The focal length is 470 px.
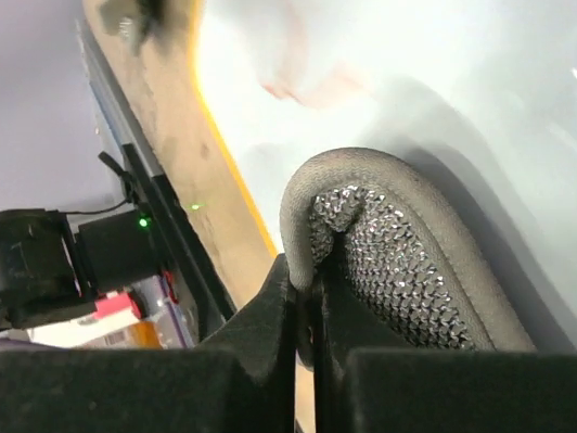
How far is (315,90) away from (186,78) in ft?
0.442

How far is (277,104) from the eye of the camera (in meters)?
0.160

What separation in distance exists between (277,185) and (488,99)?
107 mm

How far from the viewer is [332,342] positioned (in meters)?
0.079

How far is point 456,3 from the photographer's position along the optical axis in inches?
3.24

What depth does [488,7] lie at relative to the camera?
0.077 metres

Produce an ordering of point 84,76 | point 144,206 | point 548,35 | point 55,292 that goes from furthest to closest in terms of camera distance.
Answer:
point 84,76 → point 144,206 → point 55,292 → point 548,35

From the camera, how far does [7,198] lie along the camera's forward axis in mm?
673

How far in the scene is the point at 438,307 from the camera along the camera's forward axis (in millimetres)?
101

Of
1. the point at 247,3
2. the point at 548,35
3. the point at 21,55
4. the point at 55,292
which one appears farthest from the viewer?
the point at 21,55

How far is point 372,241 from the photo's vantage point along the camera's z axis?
0.366 feet

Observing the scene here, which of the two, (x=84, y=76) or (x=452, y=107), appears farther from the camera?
(x=84, y=76)

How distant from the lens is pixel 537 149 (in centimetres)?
7.7

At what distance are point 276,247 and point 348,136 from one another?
8.7 centimetres

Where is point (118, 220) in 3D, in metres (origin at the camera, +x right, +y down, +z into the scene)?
(-0.141, 0.003, 0.398)

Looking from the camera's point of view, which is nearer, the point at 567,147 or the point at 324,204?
the point at 567,147

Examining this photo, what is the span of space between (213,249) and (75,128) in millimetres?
435

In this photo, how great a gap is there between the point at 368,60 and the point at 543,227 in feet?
0.181

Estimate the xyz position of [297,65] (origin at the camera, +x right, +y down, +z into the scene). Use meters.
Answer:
(0.003, -0.045, 0.140)

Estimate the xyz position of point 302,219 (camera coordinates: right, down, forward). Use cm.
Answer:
(0.3, 0.1, 11.1)

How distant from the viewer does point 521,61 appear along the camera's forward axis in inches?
2.93

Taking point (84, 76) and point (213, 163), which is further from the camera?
point (84, 76)

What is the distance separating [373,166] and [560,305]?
44 mm
